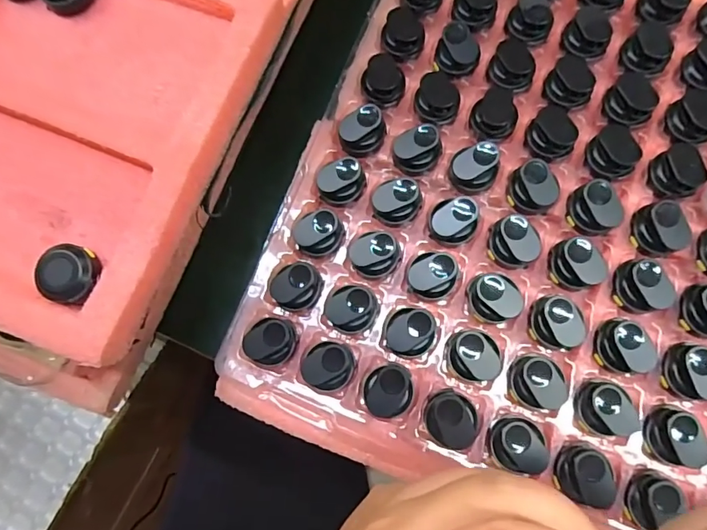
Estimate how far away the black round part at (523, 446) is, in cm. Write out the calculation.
Edges: (490, 451), (549, 451)
Real size ≈ 3.2 cm
Size in the image = 549 - 490 = 59 px
Focal length ≈ 450 px
Distance from the camera = focal length · real size / size in the image = 450 · 3.2 / 59 = 24.4 cm
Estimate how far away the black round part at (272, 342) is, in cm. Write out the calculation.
Edges: (242, 341), (297, 341)
Real size ≈ 3.2 cm
Size in the image = 297 - 242 = 55 px
Distance from the camera = focal length · real size / size in the image = 450 · 3.2 / 55 = 26.2 cm
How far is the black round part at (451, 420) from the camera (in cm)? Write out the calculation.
Edges: (451, 391), (451, 450)
Real size ≈ 3.2 cm
Size in the image = 450 - 391 = 59 px
Distance from the camera = focal length · real size / size in the image = 450 · 3.2 / 59 = 24.4 cm
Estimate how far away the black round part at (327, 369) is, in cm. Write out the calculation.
Edges: (300, 366), (354, 366)
Real size ≈ 3.1 cm
Size in the image = 354 - 300 = 54 px
Distance from the camera = focal length · real size / size in the image = 450 · 3.1 / 54 = 25.8 cm
